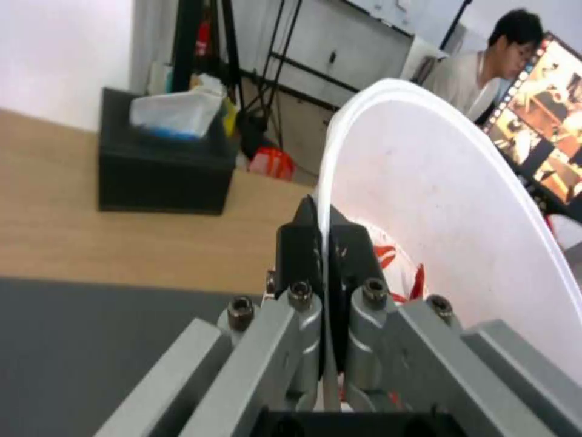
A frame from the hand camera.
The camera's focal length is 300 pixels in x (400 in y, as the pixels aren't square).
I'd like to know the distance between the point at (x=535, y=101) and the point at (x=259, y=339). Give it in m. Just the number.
1.55

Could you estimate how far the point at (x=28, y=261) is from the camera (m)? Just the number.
0.38

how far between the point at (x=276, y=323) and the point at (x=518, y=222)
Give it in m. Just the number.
0.21

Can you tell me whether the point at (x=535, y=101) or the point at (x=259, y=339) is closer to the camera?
point at (x=259, y=339)

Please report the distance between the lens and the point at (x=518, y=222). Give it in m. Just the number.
0.20

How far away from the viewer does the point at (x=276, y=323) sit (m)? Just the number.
0.08

